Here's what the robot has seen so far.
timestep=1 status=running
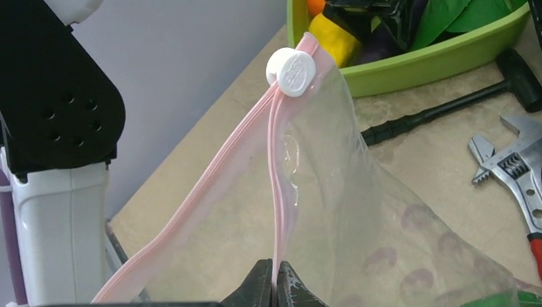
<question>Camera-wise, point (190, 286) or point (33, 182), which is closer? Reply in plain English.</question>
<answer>The nearer one is point (33, 182).</answer>
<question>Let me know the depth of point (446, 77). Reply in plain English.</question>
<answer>The camera is 44.1 cm from point (446, 77).</answer>
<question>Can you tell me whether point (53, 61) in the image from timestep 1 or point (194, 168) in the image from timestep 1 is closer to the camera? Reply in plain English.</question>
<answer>Point (53, 61) in the image from timestep 1, by the look of it.</answer>
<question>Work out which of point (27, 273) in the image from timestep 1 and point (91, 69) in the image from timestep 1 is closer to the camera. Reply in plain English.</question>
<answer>I'd say point (91, 69) in the image from timestep 1.</answer>
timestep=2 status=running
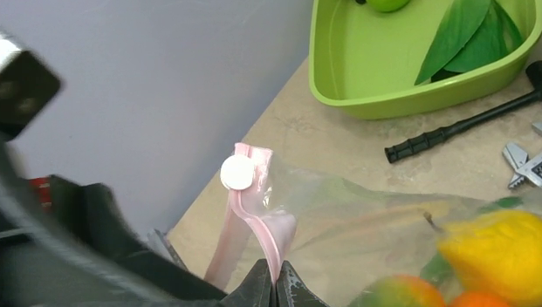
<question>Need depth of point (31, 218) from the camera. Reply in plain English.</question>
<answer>Approximately 12.4 cm.</answer>
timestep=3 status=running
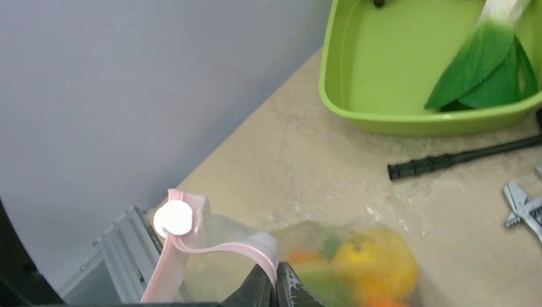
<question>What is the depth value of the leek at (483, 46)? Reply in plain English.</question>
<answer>About 45.2 cm.</answer>
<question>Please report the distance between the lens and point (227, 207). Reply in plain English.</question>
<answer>The camera is 58.6 cm from point (227, 207).</answer>
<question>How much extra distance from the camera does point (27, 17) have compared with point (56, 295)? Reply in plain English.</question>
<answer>Roughly 25.7 cm.</answer>
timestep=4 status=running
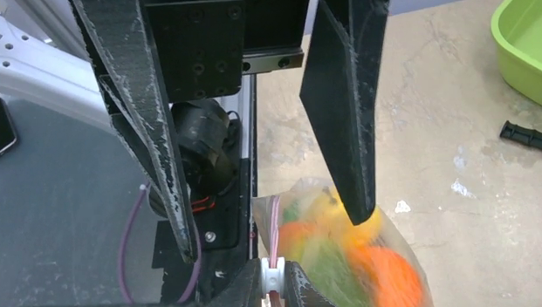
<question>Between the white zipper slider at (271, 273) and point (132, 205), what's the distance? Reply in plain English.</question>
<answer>approx 46.0 cm</answer>
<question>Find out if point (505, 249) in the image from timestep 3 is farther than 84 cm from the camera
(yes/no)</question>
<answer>no</answer>
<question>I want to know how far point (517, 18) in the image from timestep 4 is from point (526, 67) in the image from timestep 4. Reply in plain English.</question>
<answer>I get 11.6 cm.</answer>
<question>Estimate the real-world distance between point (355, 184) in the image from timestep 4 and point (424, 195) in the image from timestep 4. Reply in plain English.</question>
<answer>Somewhere around 34.6 cm.</answer>
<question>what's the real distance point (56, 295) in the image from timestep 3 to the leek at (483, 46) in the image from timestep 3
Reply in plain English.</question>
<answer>It's about 49.2 cm.</answer>
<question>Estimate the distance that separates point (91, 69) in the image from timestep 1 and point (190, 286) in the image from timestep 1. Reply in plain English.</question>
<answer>I'd say 32.2 cm.</answer>
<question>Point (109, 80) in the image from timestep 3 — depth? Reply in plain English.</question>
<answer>It's roughly 52.3 cm from the lens.</answer>
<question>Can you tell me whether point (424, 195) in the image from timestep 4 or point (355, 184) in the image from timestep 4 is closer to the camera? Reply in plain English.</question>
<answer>It's point (355, 184) in the image from timestep 4.</answer>
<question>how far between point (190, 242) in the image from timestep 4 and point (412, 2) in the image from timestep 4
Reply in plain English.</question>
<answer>Roughly 63.6 cm.</answer>
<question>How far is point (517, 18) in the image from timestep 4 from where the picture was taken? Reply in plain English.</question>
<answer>50.2 cm, roughly.</answer>
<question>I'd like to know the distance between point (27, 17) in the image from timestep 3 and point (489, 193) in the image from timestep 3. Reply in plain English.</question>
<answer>Just about 56.3 cm.</answer>
